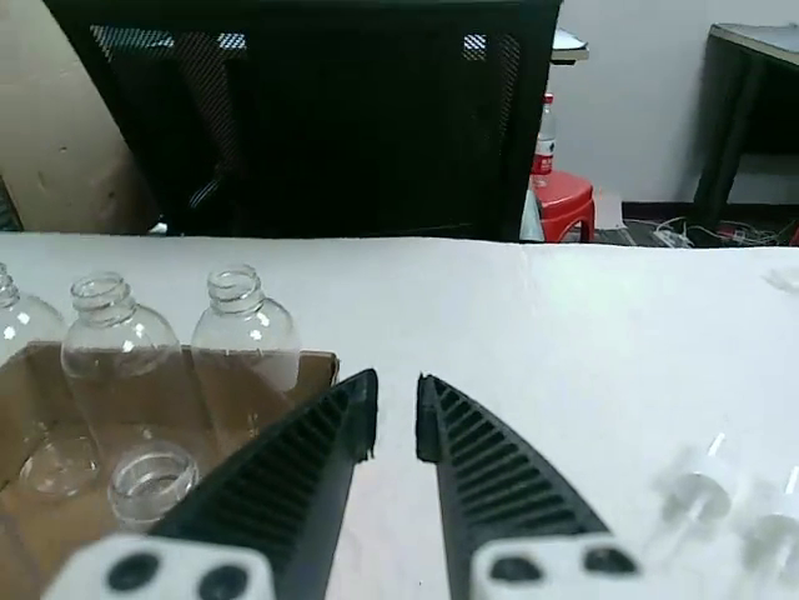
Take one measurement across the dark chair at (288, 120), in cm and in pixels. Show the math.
True size ≈ 46.9 cm
Edges: (115, 120), (539, 120)
Size in the image = 539 - 115 = 424 px
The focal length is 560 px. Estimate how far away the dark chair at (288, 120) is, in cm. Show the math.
Distance = focal length · true size / size in the image = 560 · 46.9 / 424 = 61.9 cm
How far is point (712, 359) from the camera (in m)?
0.358
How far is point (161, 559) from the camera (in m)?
0.073
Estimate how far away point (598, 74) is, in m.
2.189
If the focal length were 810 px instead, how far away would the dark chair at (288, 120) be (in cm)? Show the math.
Distance = focal length · true size / size in the image = 810 · 46.9 / 424 = 89.6 cm
